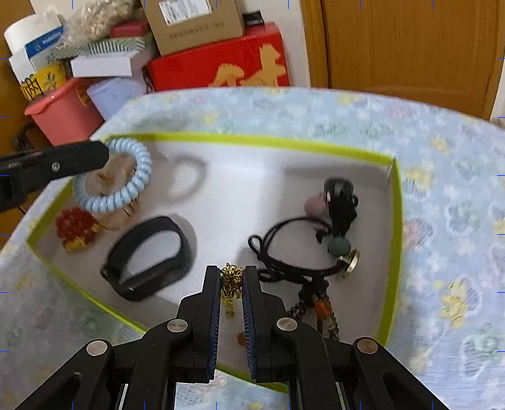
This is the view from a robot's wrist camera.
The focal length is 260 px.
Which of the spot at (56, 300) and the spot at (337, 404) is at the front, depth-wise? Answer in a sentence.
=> The nearer one is the spot at (337, 404).
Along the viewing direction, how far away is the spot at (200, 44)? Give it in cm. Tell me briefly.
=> Somewhere near 61.6 centimetres.
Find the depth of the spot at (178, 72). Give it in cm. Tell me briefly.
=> Approximately 66.3 centimetres.
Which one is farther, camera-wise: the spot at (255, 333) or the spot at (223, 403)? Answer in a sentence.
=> The spot at (223, 403) is more distant.
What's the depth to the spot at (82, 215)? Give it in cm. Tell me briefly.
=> Looks like 19.7 centimetres.
